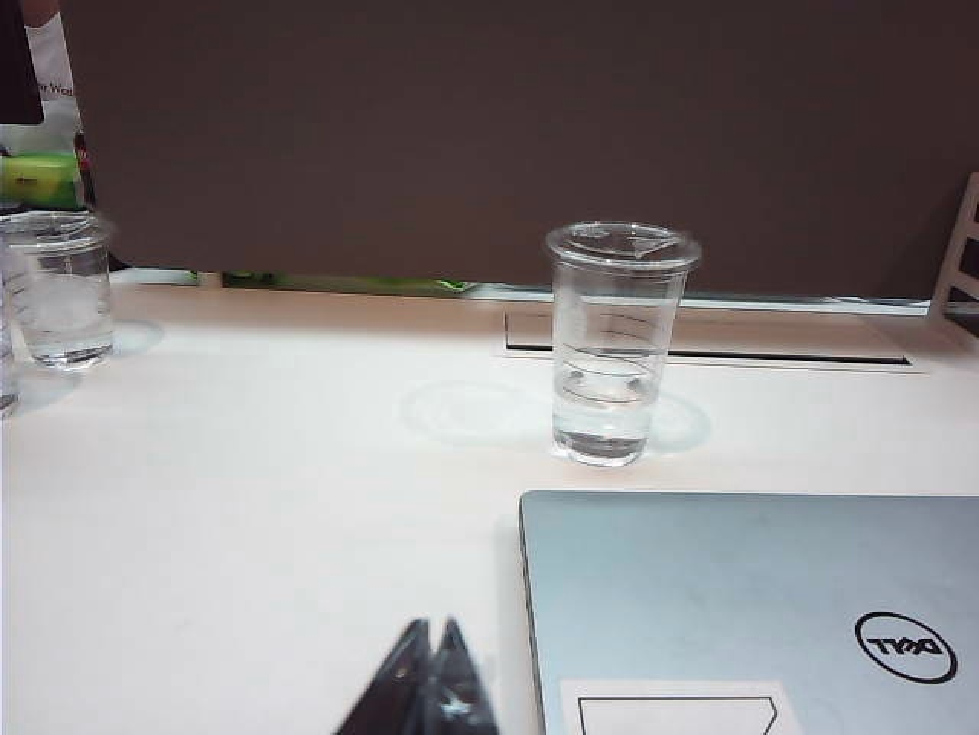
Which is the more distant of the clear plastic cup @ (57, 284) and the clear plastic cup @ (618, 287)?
clear plastic cup @ (57, 284)
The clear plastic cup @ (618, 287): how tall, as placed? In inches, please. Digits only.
6
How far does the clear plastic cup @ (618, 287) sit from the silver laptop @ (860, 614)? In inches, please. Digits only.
8
